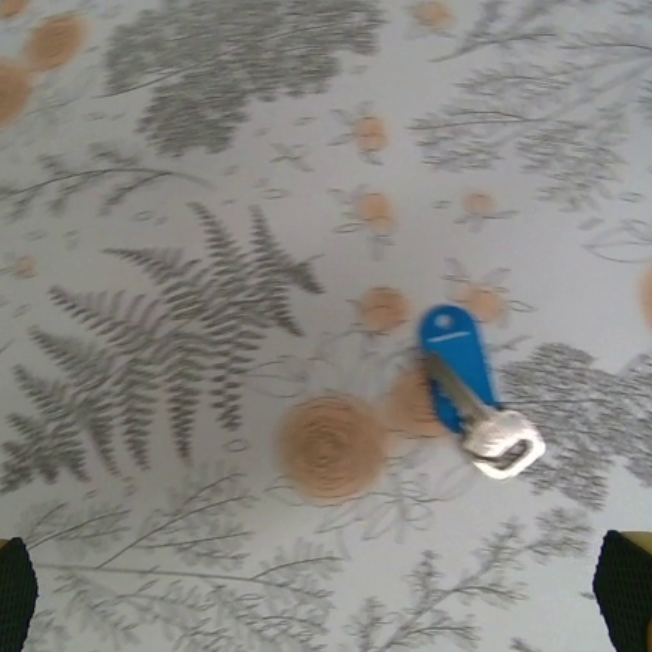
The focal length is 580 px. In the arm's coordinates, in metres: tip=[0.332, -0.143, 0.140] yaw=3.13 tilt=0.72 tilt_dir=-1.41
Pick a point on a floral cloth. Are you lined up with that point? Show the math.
Floral cloth: at (143, 234)
Going straight down, the gripper lands at: (364, 529)
Gap right in the picture ≈ -0.091 m
Gap up in the picture ≈ 0.125 m
Picture right, in the arm's axes = (cos(yaw), sin(yaw)) = (cos(3.13), sin(3.13)) = (-1.000, 0.012)
Picture up, in the arm's axes = (-sin(yaw), cos(yaw)) = (-0.012, -1.000)
Move = gap right * picture right + gap up * picture up = -0.091 * (-1.000, 0.012) + 0.125 * (-0.012, -1.000) = (0.089, -0.126) m
Target = tip + move = (0.332, -0.143) + (0.089, -0.126) = (0.421, -0.269) m
Distance to move = sqrt(0.089^2 + (-0.126)^2) = 0.154 m
Lined up (within 0.02 m)? 0.154 >= 0.02, so no
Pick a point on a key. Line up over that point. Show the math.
Key: at (503, 445)
Going straight down, the gripper lands at: (364, 529)
Gap right in the picture ≈ 0.052 m
Gap up in the picture ≈ 0.030 m
Picture right, in the arm's axes = (cos(yaw), sin(yaw)) = (cos(3.13), sin(3.13)) = (-1.000, 0.012)
Picture up, in the arm's axes = (-sin(yaw), cos(yaw)) = (-0.012, -1.000)
Move = gap right * picture right + gap up * picture up = 0.052 * (-1.000, 0.012) + 0.030 * (-0.012, -1.000) = (-0.052, -0.029) m
Target = tip + move = (0.332, -0.143) + (-0.052, -0.029) = (0.280, -0.172) m
Distance to move = sqrt((-0.052)^2 + (-0.029)^2) = 0.060 m
Lined up already (within 0.02 m)? 0.060 >= 0.02, so no
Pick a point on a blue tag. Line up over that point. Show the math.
Blue tag: at (448, 328)
Going straight down, the gripper lands at: (364, 529)
Gap right in the picture ≈ 0.035 m
Gap up in the picture ≈ 0.073 m
Picture right, in the arm's axes = (cos(yaw), sin(yaw)) = (cos(3.13), sin(3.13)) = (-1.000, 0.012)
Picture up, in the arm's axes = (-sin(yaw), cos(yaw)) = (-0.012, -1.000)
Move = gap right * picture right + gap up * picture up = 0.035 * (-1.000, 0.012) + 0.073 * (-0.012, -1.000) = (-0.036, -0.073) m
Target = tip + move = (0.332, -0.143) + (-0.036, -0.073) = (0.296, -0.216) m
Distance to move = sqrt((-0.036)^2 + (-0.073)^2) = 0.081 m
Lined up already (within 0.02 m)? 0.081 >= 0.02, so no
